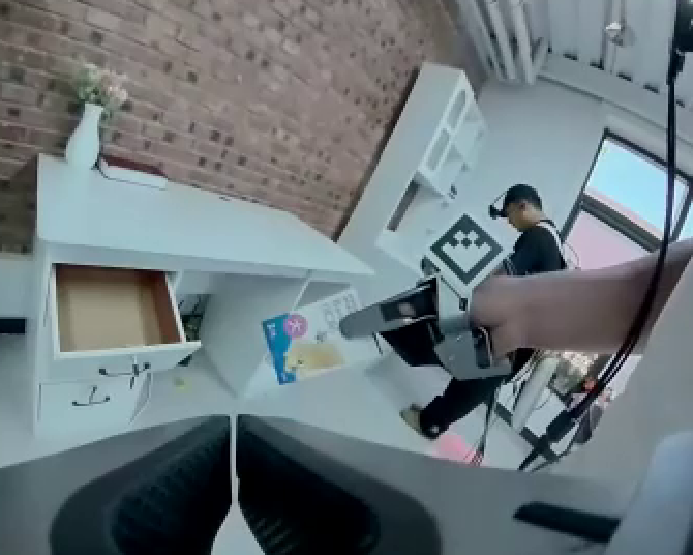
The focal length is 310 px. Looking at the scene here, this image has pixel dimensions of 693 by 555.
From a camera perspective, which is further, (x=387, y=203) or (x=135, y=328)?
(x=387, y=203)

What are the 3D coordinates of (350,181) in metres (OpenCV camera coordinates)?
(0.049, -0.705, 2.299)

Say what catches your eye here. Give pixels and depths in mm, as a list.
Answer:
- drawer [114, 313]: 659 mm
- box [294, 346]: 411 mm

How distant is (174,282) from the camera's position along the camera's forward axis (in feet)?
2.478

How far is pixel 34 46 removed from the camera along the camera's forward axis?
498 mm

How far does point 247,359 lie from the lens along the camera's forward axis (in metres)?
1.394

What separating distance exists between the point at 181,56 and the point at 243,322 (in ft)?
3.921

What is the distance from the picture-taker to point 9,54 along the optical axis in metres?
0.447

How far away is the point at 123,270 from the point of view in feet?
2.421

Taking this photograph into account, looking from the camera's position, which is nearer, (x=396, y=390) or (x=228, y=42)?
(x=228, y=42)

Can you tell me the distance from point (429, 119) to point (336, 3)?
3.366 ft

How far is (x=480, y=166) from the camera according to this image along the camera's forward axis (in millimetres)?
3306

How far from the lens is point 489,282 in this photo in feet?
1.086

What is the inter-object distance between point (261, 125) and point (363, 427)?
1.787 m

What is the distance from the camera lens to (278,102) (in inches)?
56.06

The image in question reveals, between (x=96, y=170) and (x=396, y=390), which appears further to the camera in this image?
(x=396, y=390)

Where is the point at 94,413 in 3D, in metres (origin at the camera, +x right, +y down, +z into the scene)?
(-0.800, 0.482, 0.769)

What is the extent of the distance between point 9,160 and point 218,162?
905 millimetres
